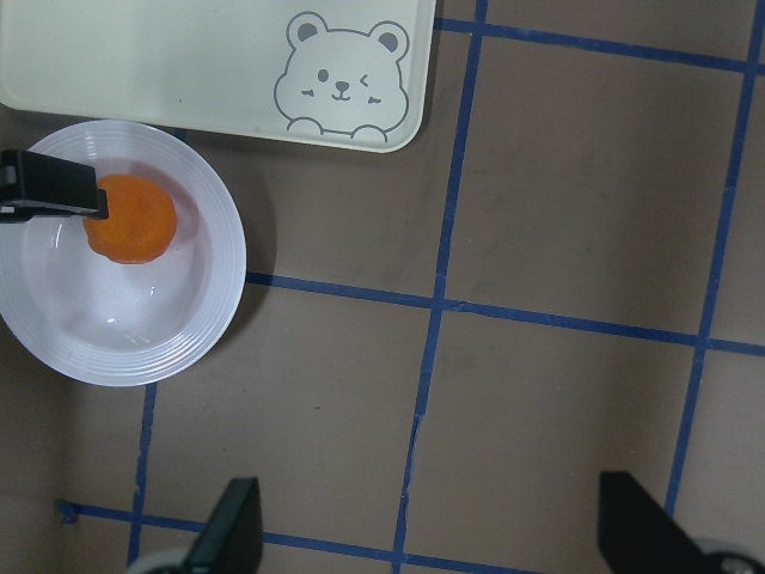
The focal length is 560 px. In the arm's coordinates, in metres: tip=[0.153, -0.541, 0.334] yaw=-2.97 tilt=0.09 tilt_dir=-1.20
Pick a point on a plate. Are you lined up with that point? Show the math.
Plate: pixel (121, 347)
Spot straight below the gripper: (407, 344)
Gap right in the image ≈ -0.252 m
Gap up in the image ≈ 0.005 m
Image right, in the arm's axes = (cos(yaw), sin(yaw)) = (cos(-2.97), sin(-2.97)) = (-0.985, -0.171)
Image up, in the arm's axes = (-sin(yaw), cos(yaw)) = (0.171, -0.985)
Move = gap right × image right + gap up × image up = -0.252 × (-0.985, -0.171) + 0.005 × (0.171, -0.985) = (0.249, 0.038) m
Goal = tip + move = (0.153, -0.541) + (0.249, 0.038) = (0.402, -0.503) m
Distance to move = √(0.249² + 0.038²) = 0.252 m
Lined up (within 0.02 m)? 0.252 ≥ 0.02, so no
